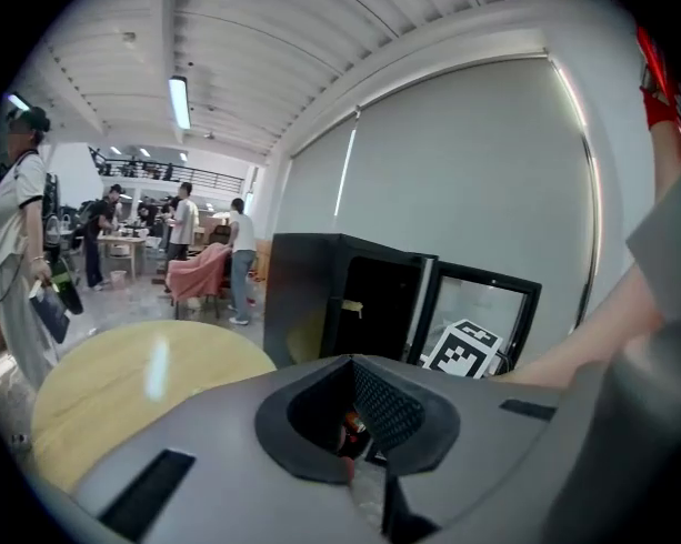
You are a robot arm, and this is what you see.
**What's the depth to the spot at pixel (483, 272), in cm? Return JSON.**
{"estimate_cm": 40.6}

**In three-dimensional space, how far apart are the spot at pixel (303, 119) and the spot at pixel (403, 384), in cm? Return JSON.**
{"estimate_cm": 293.2}

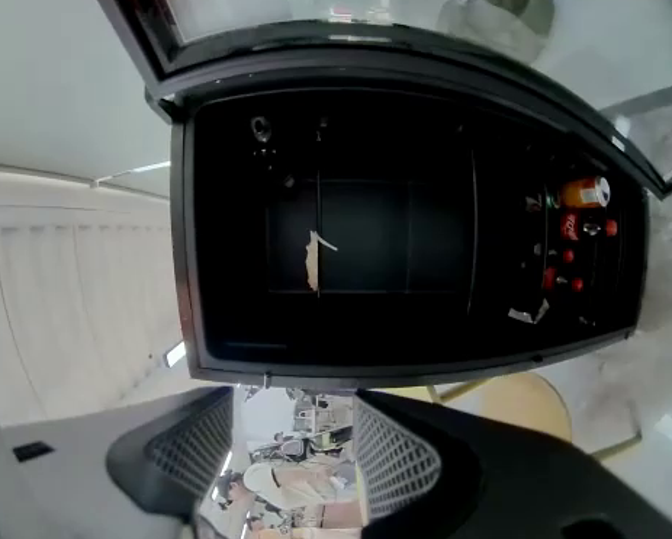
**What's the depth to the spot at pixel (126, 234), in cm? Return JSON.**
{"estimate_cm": 170.4}

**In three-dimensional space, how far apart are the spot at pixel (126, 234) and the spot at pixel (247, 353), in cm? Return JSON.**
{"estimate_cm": 262.0}

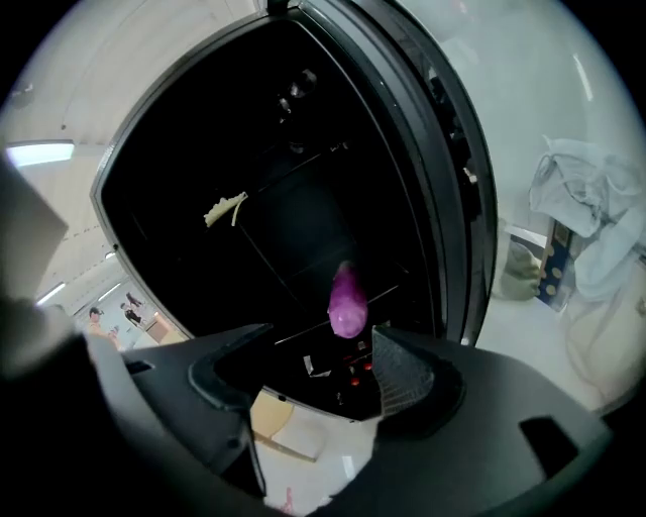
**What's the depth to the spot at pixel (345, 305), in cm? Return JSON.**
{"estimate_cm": 16.3}

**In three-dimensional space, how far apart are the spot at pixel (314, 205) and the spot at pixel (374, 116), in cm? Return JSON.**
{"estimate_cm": 31.8}

